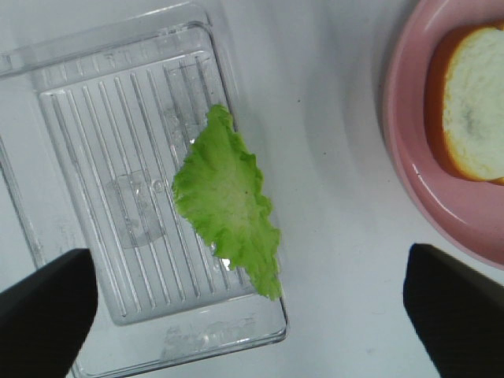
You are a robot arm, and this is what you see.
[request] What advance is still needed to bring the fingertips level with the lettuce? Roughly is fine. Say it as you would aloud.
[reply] Thirteen centimetres.
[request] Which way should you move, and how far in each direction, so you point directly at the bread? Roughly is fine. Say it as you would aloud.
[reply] Thirteen centimetres to the right, then four centimetres up.
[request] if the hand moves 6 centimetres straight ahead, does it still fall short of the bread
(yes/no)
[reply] Yes.
